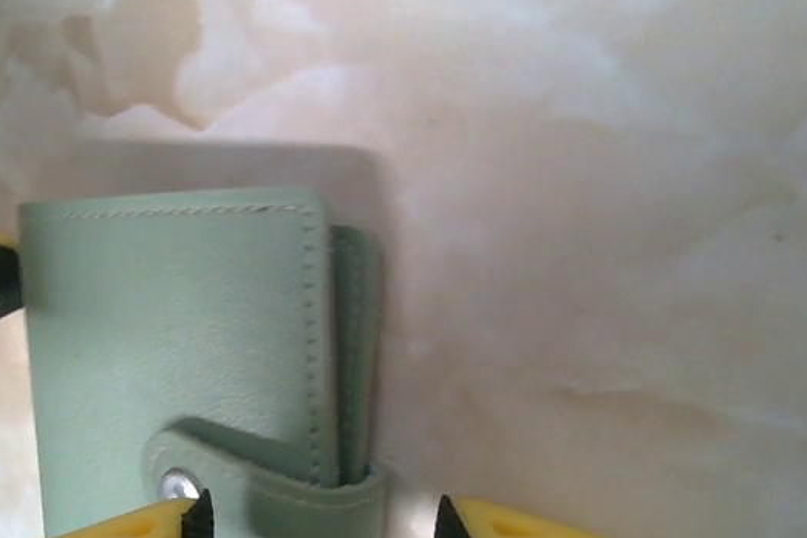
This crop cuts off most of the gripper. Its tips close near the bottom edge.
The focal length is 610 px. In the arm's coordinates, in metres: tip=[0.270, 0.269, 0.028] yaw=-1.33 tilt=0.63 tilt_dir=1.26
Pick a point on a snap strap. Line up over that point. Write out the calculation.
Snap strap: pixel (297, 535)
Going straight down, the gripper lands at: (335, 519)
Error right in the picture ≈ -0.006 m
Error up in the picture ≈ -0.003 m
Picture right, in the arm's axes = (cos(yaw), sin(yaw)) = (cos(-1.33), sin(-1.33)) = (0.238, -0.971)
Picture up, in the arm's axes = (-sin(yaw), cos(yaw)) = (0.971, 0.238)
Move = error right · picture right + error up · picture up = -0.006 · (0.238, -0.971) + (-0.003) · (0.971, 0.238) = (-0.004, 0.005) m
Goal = tip + move = (0.270, 0.269) + (-0.004, 0.005) = (0.266, 0.274) m
Length of the move = √((-0.004)² + 0.005²) = 0.006 m
Lined up before moving (within 0.02 m)? 0.006 < 0.02, so yes
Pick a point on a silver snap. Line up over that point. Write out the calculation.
Silver snap: pixel (177, 484)
Going straight down, the gripper lands at: (335, 519)
Error right in the picture ≈ -0.031 m
Error up in the picture ≈ 0.000 m
Picture right, in the arm's axes = (cos(yaw), sin(yaw)) = (cos(-1.33), sin(-1.33)) = (0.238, -0.971)
Picture up, in the arm's axes = (-sin(yaw), cos(yaw)) = (0.971, 0.238)
Move = error right · picture right + error up · picture up = -0.031 · (0.238, -0.971) + 0.000 · (0.971, 0.238) = (-0.007, 0.030) m
Goal = tip + move = (0.270, 0.269) + (-0.007, 0.030) = (0.263, 0.299) m
Length of the move = √((-0.007)² + 0.030²) = 0.031 m
Lined up before moving (within 0.02 m)? 0.031 ≥ 0.02, so no
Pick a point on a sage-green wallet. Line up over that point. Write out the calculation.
Sage-green wallet: pixel (204, 322)
Going straight down, the gripper lands at: (335, 519)
Error right in the picture ≈ -0.026 m
Error up in the picture ≈ 0.030 m
Picture right, in the arm's axes = (cos(yaw), sin(yaw)) = (cos(-1.33), sin(-1.33)) = (0.238, -0.971)
Picture up, in the arm's axes = (-sin(yaw), cos(yaw)) = (0.971, 0.238)
Move = error right · picture right + error up · picture up = -0.026 · (0.238, -0.971) + 0.030 · (0.971, 0.238) = (0.023, 0.032) m
Goal = tip + move = (0.270, 0.269) + (0.023, 0.032) = (0.293, 0.301) m
Length of the move = √(0.023² + 0.032²) = 0.039 m
Lined up before moving (within 0.02 m)? 0.039 ≥ 0.02, so no
